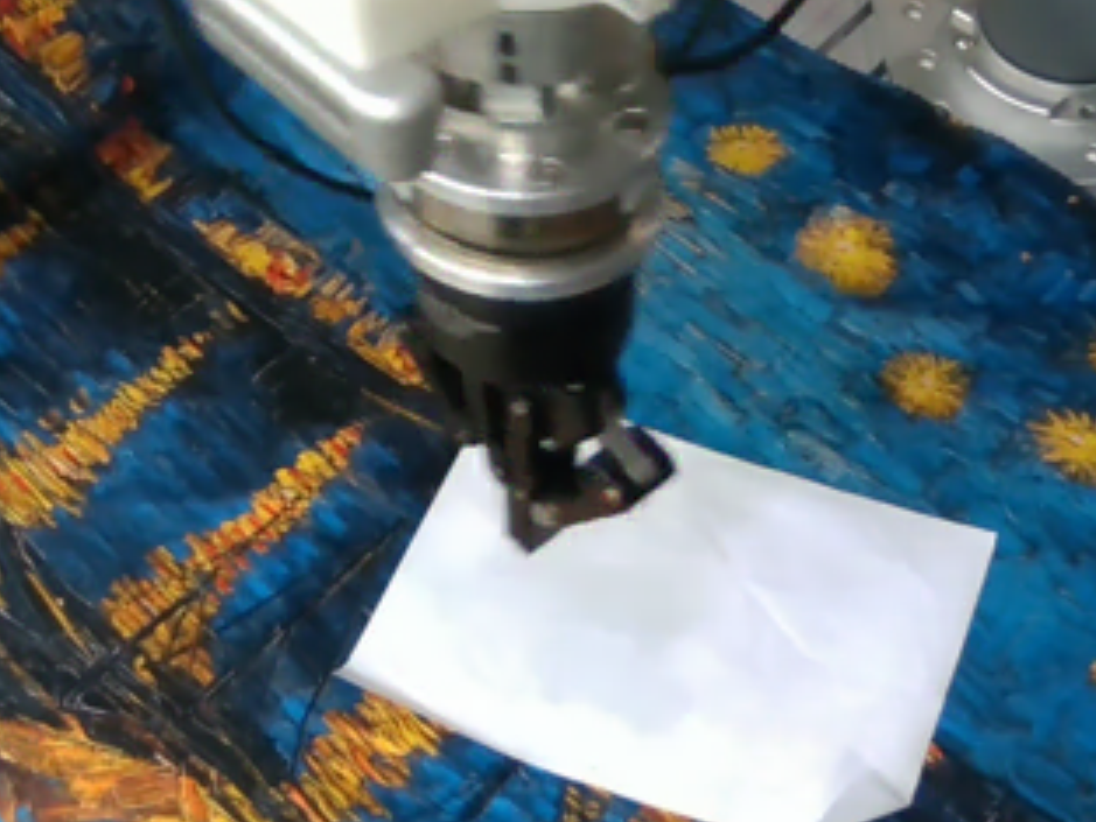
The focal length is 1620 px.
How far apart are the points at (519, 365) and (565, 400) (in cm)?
2.7
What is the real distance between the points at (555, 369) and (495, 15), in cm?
13.0
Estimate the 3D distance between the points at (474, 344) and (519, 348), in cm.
1.5
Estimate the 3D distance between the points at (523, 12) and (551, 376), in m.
0.138
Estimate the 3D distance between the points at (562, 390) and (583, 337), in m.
0.027
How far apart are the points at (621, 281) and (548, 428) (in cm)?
6.7
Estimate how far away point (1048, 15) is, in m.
0.953
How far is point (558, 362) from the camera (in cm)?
52.5
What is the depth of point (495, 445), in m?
0.601
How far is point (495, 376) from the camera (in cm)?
52.5
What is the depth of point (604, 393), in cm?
55.5
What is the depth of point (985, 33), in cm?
101.1
